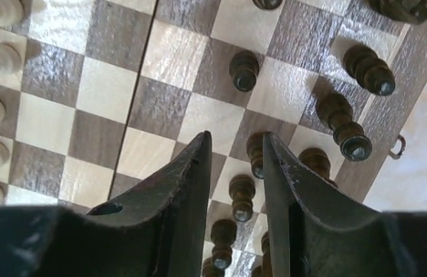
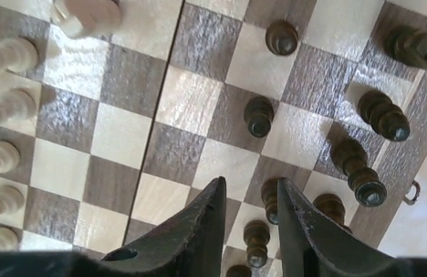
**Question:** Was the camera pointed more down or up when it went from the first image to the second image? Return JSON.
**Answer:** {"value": "up"}

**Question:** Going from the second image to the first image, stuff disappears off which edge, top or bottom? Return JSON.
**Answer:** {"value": "top"}

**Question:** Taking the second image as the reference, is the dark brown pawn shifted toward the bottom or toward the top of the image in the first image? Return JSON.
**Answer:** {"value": "toward the top"}

